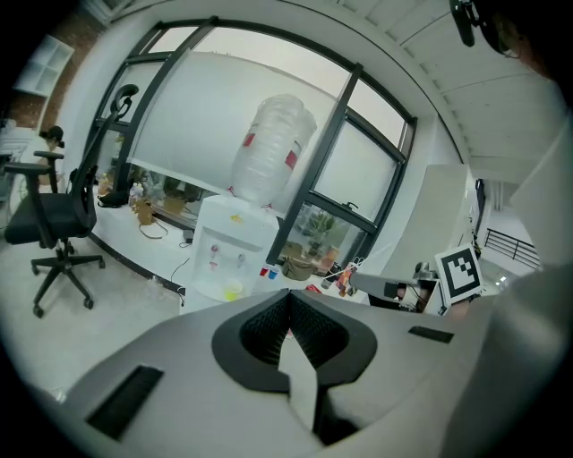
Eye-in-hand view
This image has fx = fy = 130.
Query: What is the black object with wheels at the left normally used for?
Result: It is a chair, used for sitting on.
Query: Estimate the distance from the camera to the yellow cup @ (233, 290). Give it in centimetres. A rough figure will do. Digits only.
Result: 54
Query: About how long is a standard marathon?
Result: About 42 kilometres
Query: How far away from the viewer does the surface at (391, 126) sit in centimetres? A rough figure will do. Digits only.
Result: 107
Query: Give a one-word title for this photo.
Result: Office
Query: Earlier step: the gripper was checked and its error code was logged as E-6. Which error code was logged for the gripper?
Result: The logged error code was E-6.
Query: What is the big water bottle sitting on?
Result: A white water dispenser
